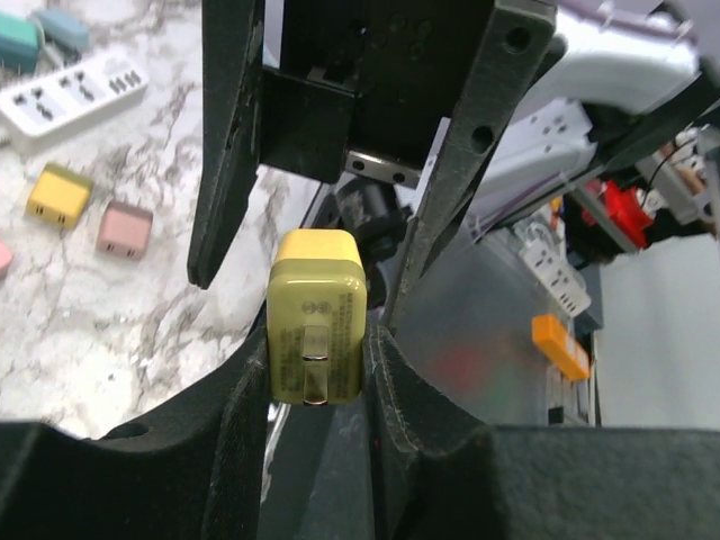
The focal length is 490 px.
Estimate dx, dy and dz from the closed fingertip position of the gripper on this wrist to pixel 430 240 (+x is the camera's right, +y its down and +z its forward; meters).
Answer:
(0.038, -0.031, 0.027)

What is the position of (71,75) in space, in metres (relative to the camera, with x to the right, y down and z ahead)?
(-0.281, -0.189, 0.461)

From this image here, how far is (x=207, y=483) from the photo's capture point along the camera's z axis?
6.5 cm

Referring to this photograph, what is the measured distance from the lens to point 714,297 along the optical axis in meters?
2.358

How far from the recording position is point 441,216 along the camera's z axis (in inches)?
6.90

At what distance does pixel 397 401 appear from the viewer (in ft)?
0.290

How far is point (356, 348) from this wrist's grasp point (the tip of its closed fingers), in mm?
18

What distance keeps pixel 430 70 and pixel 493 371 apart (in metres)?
0.631

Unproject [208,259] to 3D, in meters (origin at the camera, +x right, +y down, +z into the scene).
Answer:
(-0.056, -0.004, 0.179)

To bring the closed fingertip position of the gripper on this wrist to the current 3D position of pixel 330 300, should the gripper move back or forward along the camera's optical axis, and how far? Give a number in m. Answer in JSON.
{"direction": "back", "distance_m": 0.020}

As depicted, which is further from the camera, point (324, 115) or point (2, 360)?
point (2, 360)

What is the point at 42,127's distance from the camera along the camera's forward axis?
0.421m

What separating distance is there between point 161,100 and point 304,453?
0.427 metres

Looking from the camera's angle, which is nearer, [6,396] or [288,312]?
[288,312]

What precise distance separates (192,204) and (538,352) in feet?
2.059

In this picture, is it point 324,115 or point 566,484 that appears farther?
point 324,115

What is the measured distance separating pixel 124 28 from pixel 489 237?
0.665m

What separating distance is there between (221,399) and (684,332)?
9.142ft

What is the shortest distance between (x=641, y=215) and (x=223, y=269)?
1247mm

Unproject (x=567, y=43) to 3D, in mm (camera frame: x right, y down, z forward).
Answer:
(134, -147, 320)

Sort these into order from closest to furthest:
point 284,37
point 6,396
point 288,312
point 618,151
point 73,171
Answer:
point 288,312, point 284,37, point 6,396, point 73,171, point 618,151

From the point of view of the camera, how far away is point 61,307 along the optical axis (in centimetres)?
40.0

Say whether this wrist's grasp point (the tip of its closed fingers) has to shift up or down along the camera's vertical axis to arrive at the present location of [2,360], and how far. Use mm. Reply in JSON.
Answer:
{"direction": "down", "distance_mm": 49}

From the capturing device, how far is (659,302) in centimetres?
253.2

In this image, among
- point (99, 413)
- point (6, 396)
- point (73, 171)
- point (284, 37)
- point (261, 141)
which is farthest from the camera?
point (73, 171)

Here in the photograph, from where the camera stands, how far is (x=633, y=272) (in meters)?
2.723

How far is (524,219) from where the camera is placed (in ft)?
3.260
